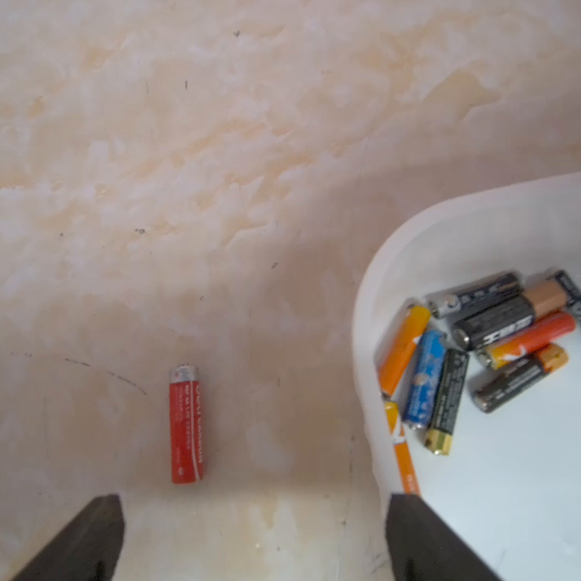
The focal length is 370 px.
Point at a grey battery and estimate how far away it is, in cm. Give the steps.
Location: (475, 297)
Endpoints: (431, 311), (521, 281)
Apparent size = √((521 − 431)² + (311 − 281)²) = 95 px
Real size ≈ 4.4 cm
Depth = focal length × real size ÷ apparent size = 370 × 4.4 ÷ 95 = 17.1 cm
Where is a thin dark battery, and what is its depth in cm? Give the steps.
Location: (541, 362)
Endpoints: (476, 403), (561, 347)
Apparent size = √((561 − 476)² + (403 − 347)²) = 102 px
Real size ≈ 4.5 cm
Depth = focal length × real size ÷ apparent size = 370 × 4.5 ÷ 102 = 16.3 cm
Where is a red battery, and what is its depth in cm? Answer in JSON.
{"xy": [186, 413], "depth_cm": 16.6}
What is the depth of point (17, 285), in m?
0.20
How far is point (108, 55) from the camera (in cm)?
24.0
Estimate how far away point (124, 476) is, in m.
0.17
